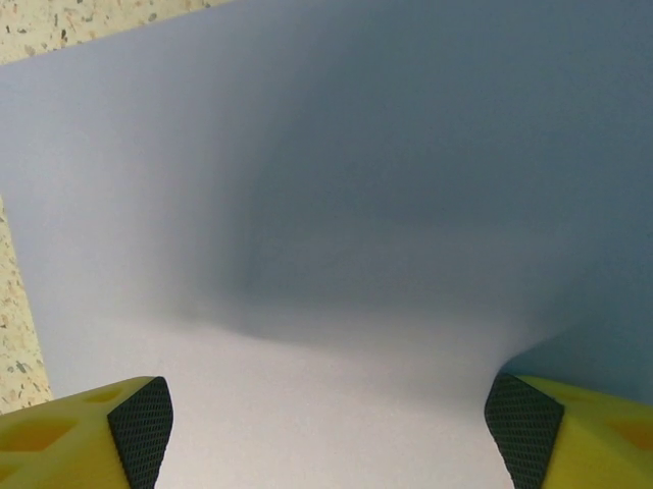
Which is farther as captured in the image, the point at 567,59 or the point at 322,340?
the point at 322,340

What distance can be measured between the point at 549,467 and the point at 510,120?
0.216 ft

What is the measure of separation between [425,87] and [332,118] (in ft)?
0.069

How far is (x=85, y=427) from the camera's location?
66mm

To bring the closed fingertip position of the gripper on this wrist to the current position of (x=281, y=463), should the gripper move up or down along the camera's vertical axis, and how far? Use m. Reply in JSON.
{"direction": "down", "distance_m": 0.028}

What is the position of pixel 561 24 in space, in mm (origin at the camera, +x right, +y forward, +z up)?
(43, 73, 41)

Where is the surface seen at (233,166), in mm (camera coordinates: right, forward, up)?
(-24, 100, 21)

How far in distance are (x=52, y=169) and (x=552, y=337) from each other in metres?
0.142

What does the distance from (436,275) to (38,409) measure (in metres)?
0.083

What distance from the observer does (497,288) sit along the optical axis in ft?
0.284

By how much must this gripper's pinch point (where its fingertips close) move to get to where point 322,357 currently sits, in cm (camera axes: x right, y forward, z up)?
(-0.3, 1.1, 0.6)

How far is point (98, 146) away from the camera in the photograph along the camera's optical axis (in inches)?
4.40

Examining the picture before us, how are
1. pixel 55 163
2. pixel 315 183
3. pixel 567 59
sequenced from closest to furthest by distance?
1. pixel 567 59
2. pixel 315 183
3. pixel 55 163

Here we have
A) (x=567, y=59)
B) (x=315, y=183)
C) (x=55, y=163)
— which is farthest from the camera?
(x=55, y=163)

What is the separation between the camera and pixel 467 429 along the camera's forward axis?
96 mm

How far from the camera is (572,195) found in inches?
3.09

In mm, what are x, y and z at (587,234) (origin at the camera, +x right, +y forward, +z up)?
(52, 79, 3)

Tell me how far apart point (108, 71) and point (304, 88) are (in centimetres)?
5.6

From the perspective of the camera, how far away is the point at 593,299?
3.20 inches

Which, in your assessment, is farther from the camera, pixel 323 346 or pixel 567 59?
pixel 323 346

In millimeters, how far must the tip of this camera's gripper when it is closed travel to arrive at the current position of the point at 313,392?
16

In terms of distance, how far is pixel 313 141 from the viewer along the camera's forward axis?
9.2 centimetres

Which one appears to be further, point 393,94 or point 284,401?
point 284,401

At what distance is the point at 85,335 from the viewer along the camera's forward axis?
0.427 feet

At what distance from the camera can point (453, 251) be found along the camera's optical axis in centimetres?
8.8

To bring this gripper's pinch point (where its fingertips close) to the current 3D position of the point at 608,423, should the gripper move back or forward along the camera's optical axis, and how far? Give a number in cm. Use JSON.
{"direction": "back", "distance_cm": 2.6}

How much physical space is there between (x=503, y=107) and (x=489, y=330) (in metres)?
0.048
